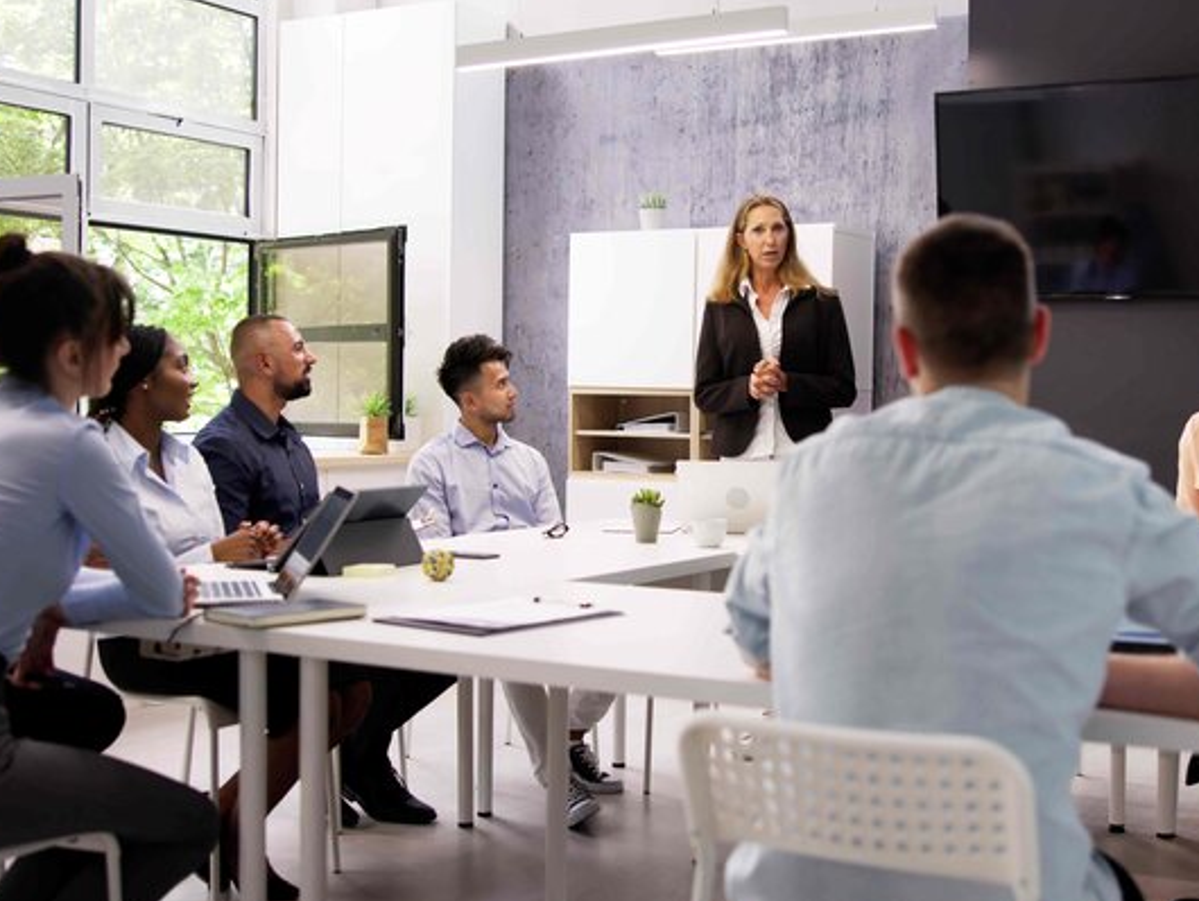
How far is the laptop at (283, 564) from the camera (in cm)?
287.1
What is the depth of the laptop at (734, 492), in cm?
417.8
